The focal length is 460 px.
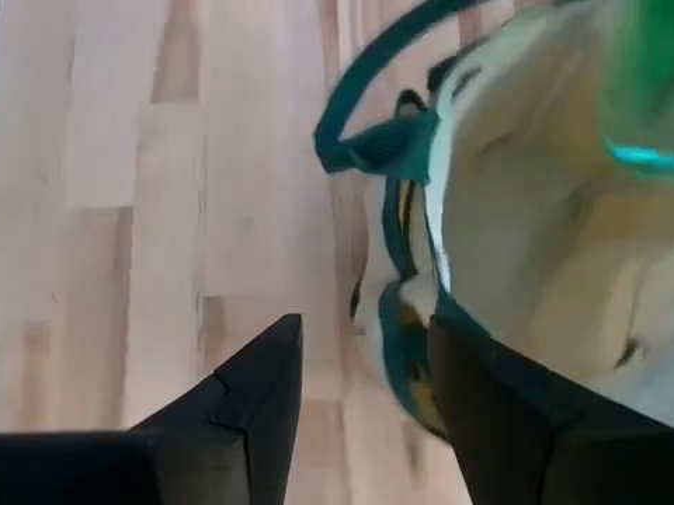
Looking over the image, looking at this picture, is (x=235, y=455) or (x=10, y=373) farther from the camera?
(x=10, y=373)

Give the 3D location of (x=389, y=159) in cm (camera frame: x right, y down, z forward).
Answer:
(1.8, -3.1, 15.3)

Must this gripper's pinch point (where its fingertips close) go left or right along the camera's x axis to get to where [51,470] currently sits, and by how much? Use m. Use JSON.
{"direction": "left", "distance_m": 0.030}

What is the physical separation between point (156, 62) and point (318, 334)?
0.211 meters

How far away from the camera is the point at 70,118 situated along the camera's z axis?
0.289 meters

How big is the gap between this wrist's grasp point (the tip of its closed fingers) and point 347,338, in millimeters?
180

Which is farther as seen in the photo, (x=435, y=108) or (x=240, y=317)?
(x=240, y=317)

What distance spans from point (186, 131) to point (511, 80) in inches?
7.86

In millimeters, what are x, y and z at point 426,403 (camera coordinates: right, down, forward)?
(34, 58, 175)

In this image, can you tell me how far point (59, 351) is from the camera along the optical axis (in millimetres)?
265

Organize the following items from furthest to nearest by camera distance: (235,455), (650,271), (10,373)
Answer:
(10,373)
(650,271)
(235,455)

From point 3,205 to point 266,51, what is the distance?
196 mm

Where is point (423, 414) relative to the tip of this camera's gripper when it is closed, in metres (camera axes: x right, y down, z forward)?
(0.025, 0.044, 0.068)

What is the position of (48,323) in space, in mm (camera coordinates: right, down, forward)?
(-173, 43, 267)

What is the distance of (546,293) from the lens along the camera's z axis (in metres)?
0.306

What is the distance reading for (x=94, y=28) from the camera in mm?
301

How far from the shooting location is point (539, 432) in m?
0.061

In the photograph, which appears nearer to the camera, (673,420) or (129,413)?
(673,420)

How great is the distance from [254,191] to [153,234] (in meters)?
0.069

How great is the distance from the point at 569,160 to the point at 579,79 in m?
0.087

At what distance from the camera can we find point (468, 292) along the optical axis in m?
0.300

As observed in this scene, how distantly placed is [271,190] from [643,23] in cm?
21.0

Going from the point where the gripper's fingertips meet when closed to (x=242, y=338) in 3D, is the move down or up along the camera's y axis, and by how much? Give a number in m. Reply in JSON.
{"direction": "down", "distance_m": 0.034}

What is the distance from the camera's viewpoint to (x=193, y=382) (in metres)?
0.271

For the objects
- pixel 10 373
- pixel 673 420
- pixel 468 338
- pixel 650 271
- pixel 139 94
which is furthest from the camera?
pixel 139 94

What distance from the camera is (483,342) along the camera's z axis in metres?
0.087

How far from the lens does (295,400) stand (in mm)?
93
